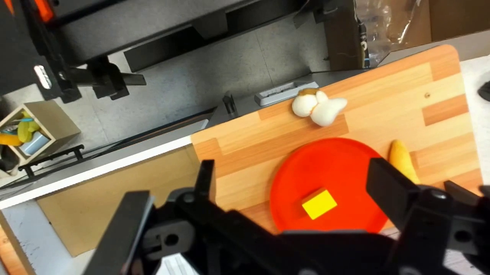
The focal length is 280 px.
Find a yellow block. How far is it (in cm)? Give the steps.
Position in the image: (320, 203)
Edges: (306, 212), (331, 196)
Size in the image = sqrt((331 - 306)^2 + (212 - 196)^2) = 30 px
Physical size ≈ 4.6 cm
Distance from the camera = focal length * physical size / size in the image = 280 * 4.6 / 30 = 42.9 cm
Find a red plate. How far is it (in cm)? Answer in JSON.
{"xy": [337, 160], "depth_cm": 43.2}
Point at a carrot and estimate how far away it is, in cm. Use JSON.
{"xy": [403, 160], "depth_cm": 41.8}
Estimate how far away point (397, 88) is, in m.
0.41
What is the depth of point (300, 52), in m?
0.98
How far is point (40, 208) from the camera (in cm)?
52.6
